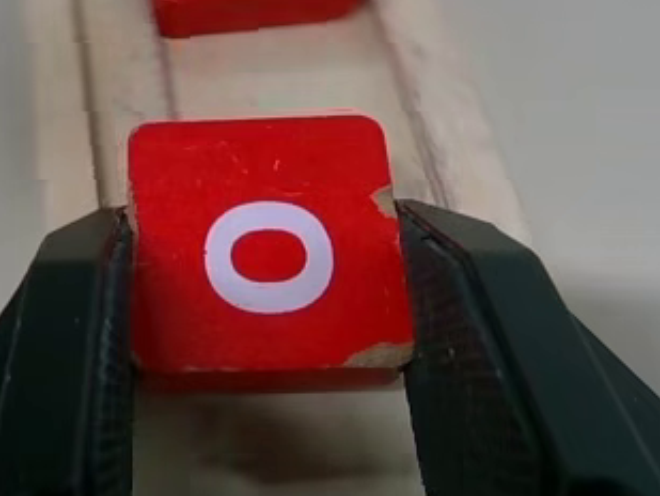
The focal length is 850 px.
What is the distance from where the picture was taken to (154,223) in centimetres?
9.2

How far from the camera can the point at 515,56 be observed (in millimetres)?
128

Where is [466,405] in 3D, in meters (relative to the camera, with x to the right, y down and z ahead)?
(0.011, 0.013, 0.076)

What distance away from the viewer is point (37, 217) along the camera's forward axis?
0.105 m

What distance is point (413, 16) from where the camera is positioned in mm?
125

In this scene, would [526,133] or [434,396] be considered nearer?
[434,396]

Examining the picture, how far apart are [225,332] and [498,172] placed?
48mm

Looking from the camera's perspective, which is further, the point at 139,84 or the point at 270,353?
the point at 139,84

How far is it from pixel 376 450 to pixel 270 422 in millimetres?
12

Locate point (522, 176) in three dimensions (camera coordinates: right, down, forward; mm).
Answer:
(25, -10, 119)

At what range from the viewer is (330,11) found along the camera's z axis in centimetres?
12.1

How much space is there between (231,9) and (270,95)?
0.045 ft

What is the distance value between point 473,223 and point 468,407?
25 millimetres

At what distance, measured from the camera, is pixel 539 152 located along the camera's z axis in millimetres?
121

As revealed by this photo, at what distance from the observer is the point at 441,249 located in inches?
3.37

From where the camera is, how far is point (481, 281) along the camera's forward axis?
0.259ft

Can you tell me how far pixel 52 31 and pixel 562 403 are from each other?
0.282 feet

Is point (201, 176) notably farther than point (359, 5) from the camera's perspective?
No

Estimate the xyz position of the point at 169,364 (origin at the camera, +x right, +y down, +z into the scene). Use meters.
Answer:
(-0.016, 0.012, 0.086)

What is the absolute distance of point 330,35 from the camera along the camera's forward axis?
121 millimetres

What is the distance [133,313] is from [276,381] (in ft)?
0.056
